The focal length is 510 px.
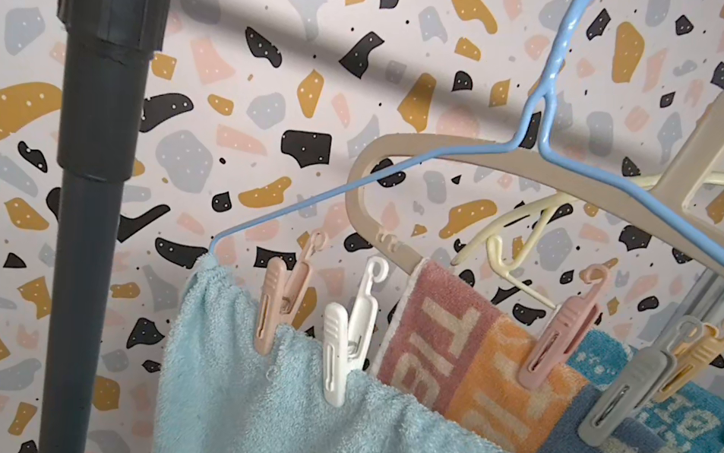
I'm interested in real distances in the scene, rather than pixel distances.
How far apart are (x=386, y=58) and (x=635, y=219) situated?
1.072ft

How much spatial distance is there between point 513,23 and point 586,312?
370 millimetres

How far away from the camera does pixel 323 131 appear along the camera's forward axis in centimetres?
53.8

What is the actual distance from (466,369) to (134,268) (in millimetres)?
353

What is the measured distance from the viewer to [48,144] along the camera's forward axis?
43.8 centimetres

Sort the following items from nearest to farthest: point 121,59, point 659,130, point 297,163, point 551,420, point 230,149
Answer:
point 121,59 → point 551,420 → point 230,149 → point 297,163 → point 659,130

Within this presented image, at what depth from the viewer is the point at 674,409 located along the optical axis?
37.3cm

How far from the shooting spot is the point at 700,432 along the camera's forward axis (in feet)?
1.19

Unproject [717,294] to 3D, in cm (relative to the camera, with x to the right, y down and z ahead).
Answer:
(48.0, 9.6, 80.2)

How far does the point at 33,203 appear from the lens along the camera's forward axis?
0.45 m

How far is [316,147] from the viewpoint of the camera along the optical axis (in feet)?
1.77

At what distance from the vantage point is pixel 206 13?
443mm

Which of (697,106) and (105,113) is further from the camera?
(697,106)

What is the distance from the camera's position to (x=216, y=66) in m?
0.47

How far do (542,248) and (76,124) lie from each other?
640 millimetres

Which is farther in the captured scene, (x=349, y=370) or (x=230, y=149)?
(x=230, y=149)

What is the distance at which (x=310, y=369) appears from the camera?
0.920 ft

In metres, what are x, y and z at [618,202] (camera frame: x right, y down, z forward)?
(0.119, -0.008, 0.276)

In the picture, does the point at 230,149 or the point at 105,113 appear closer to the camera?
the point at 105,113

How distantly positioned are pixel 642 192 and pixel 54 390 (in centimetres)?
27.7

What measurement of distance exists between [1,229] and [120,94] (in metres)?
0.40

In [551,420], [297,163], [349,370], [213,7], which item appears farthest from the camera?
[297,163]

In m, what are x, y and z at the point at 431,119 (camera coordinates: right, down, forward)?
(0.067, -0.103, 0.589)
